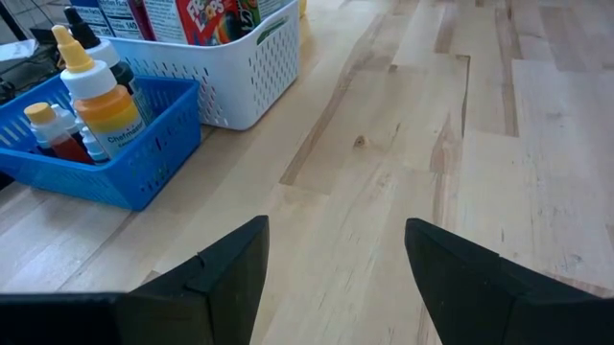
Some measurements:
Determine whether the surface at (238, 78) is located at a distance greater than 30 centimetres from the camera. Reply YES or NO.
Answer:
NO
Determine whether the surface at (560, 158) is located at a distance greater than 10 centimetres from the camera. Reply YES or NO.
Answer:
YES
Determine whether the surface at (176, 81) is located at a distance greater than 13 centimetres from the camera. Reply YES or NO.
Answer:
YES
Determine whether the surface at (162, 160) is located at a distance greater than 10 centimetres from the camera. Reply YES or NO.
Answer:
YES
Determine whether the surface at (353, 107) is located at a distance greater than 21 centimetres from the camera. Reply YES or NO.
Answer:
YES
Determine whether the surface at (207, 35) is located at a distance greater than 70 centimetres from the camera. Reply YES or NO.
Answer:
NO
